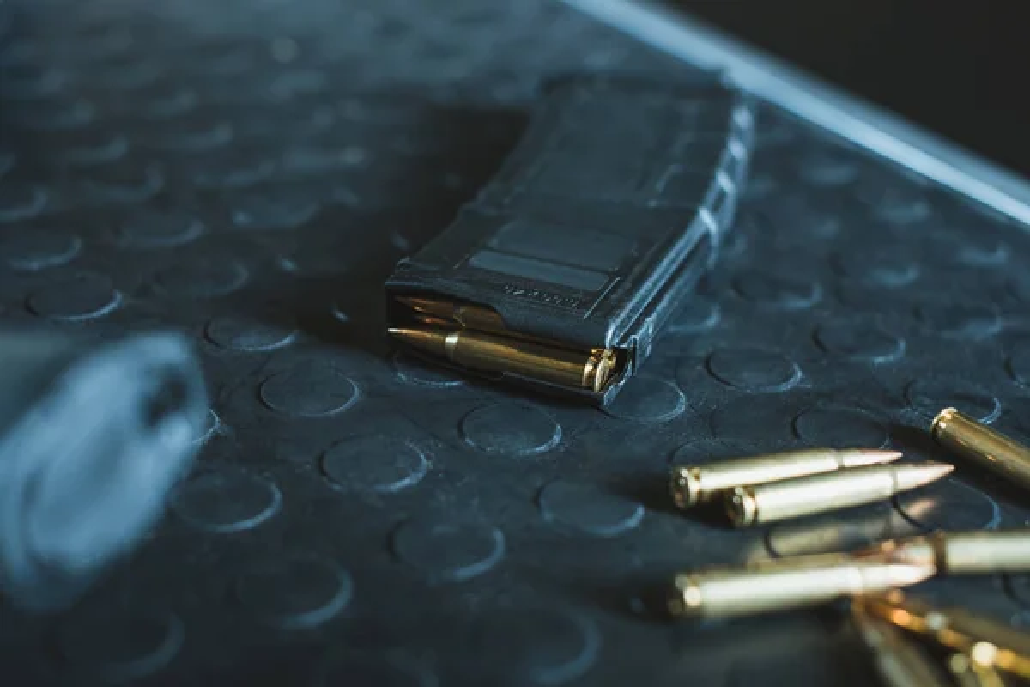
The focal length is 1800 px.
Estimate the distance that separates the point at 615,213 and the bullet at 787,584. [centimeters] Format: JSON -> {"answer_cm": 13.9}
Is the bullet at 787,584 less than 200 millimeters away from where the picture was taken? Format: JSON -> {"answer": false}
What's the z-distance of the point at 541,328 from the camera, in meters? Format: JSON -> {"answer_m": 0.428}
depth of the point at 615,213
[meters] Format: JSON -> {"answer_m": 0.479}
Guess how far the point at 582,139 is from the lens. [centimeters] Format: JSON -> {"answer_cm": 52.5}
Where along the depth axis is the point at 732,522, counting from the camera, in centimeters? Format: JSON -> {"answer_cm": 39.8}
